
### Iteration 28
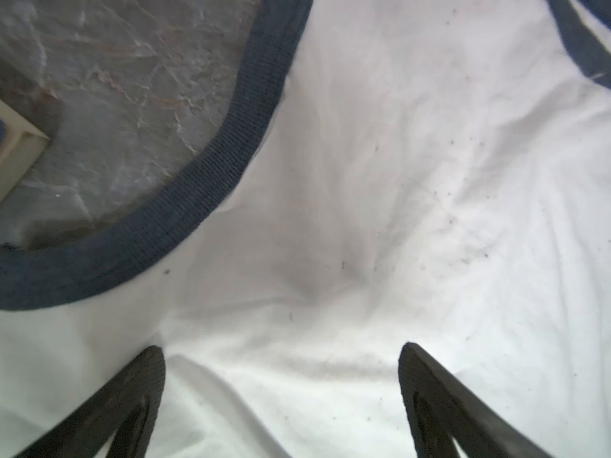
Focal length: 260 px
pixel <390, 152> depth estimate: 4.7 inches

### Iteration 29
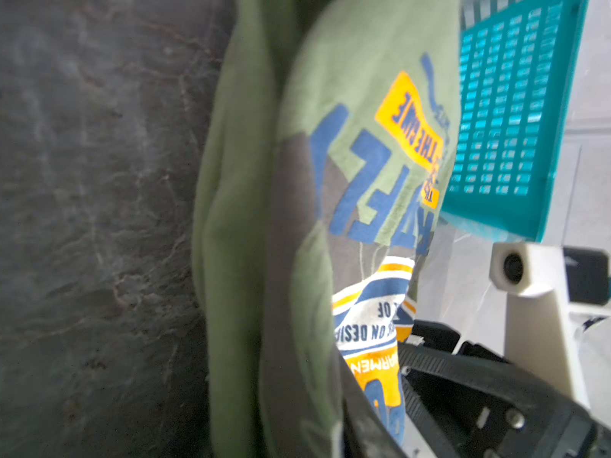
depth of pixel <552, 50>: 9.4 inches

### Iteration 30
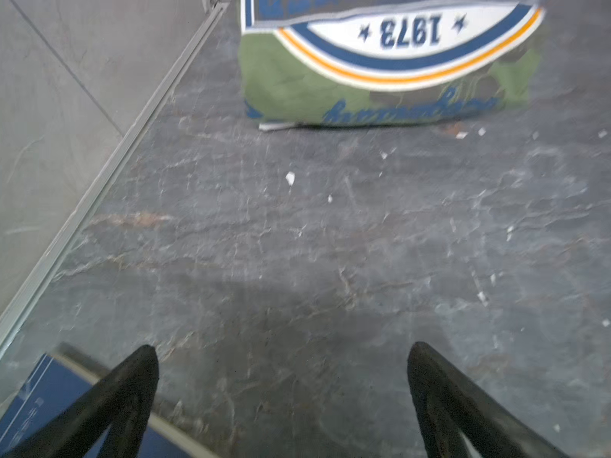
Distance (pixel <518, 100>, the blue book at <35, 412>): 14.5 inches
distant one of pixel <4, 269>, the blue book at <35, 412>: pixel <4, 269>
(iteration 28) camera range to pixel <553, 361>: 7.4 inches
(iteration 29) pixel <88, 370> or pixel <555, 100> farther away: pixel <555, 100>
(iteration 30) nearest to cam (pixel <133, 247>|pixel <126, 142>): pixel <133, 247>
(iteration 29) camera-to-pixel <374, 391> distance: 4.0 inches
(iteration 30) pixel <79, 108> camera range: 9.1 inches
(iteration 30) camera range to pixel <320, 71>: 7.0 inches
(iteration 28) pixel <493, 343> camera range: 6.5 inches
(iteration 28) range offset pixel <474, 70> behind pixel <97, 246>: 1.5 inches
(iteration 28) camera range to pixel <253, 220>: 4.2 inches
